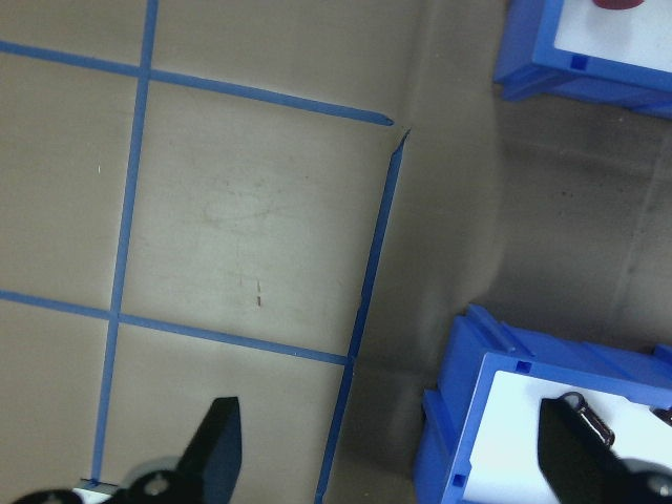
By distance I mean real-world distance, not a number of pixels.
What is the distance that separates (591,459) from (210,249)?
400mm

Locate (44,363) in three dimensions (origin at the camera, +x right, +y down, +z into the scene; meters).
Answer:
(-0.297, 0.112, 0.487)

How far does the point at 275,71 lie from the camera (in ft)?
1.417

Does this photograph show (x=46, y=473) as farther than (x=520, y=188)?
Yes

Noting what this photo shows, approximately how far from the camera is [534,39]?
0.309 m

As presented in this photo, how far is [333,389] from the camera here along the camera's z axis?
48.6cm

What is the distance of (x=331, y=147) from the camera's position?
443mm

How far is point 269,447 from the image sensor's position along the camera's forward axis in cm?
49.9

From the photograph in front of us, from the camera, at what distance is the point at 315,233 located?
45.7 centimetres

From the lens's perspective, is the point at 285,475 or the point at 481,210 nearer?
the point at 481,210

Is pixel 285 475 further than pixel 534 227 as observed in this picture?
Yes

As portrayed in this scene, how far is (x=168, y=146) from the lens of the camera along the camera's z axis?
1.462 ft

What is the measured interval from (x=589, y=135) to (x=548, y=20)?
16.8 cm

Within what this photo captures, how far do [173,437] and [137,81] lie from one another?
1.148ft

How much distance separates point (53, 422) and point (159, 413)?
11.2cm

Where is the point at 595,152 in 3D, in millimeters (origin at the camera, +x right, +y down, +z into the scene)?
(231, -90, 439)

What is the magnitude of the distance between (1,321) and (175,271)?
7.30 inches

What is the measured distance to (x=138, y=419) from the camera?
0.497m

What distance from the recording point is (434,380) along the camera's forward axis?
0.482 m

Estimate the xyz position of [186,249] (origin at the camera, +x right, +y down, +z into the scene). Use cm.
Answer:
(-14.7, -0.3, 46.3)

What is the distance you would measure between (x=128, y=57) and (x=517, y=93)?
0.340 meters
